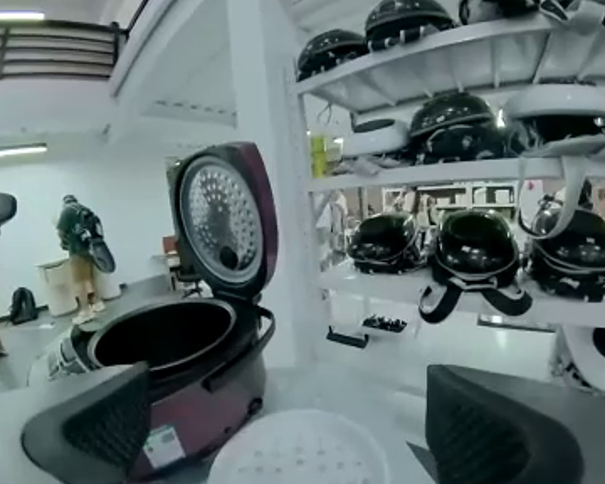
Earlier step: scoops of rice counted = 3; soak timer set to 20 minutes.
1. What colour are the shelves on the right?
White
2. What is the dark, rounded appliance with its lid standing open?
A rice cooker
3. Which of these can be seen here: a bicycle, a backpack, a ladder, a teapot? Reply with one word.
Backpack
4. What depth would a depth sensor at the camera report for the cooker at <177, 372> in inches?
It's about 10.6 inches away.
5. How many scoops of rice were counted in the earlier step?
3 scoops
